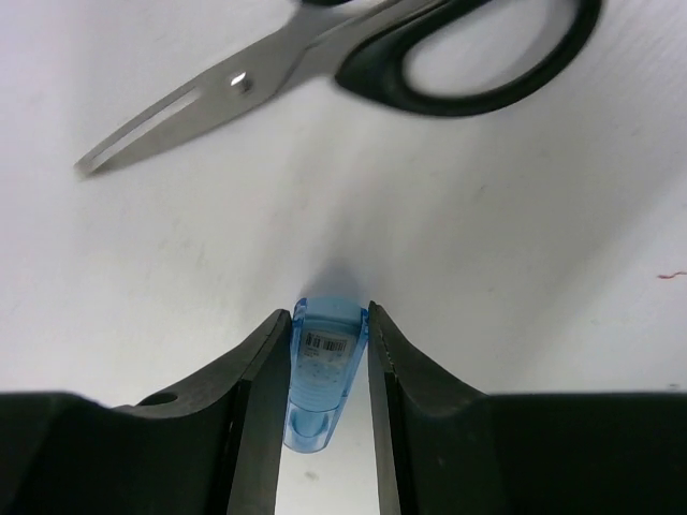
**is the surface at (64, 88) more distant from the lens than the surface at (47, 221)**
no

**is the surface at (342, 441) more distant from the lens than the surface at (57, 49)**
yes

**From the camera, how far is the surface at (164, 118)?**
12.8 centimetres

